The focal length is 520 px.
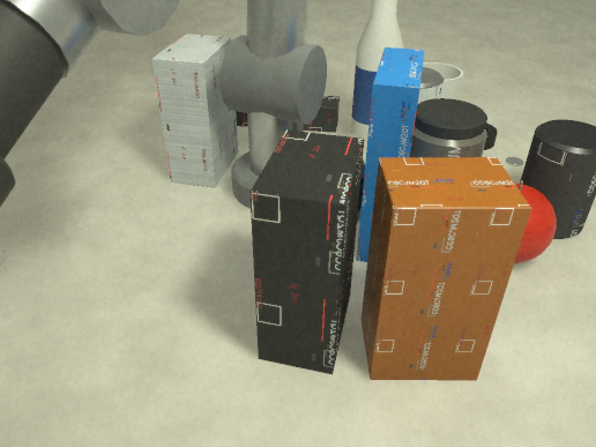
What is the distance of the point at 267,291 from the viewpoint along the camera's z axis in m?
0.386

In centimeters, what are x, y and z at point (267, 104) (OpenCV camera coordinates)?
(-3.2, -12.3, 53.3)

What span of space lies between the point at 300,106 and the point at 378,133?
0.110m

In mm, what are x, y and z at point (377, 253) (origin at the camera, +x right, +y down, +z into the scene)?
(58, 22, 383)

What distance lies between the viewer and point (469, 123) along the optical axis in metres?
0.527

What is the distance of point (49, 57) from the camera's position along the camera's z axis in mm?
249

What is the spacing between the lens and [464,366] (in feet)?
1.350

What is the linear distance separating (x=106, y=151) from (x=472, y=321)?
54.7 centimetres

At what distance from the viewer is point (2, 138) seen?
0.237 meters

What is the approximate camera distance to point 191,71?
0.559 metres

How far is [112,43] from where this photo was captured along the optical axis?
1.116 m

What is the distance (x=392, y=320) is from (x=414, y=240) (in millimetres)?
73

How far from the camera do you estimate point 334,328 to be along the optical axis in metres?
0.392

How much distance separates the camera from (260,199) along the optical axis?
1.108ft

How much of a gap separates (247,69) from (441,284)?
298 mm

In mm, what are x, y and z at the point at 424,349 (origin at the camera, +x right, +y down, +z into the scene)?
(95, 95, 399)
